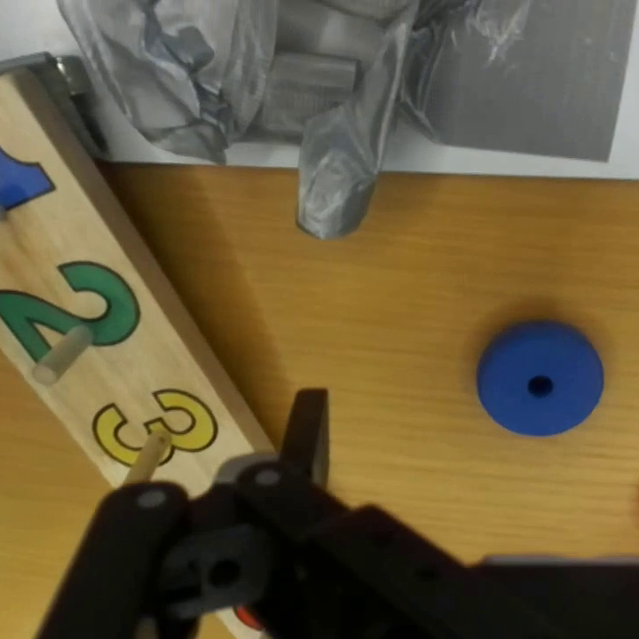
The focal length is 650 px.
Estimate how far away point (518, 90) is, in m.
0.165
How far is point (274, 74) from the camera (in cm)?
15.7
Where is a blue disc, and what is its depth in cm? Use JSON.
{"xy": [539, 366], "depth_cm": 19.1}
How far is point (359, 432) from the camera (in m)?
0.221
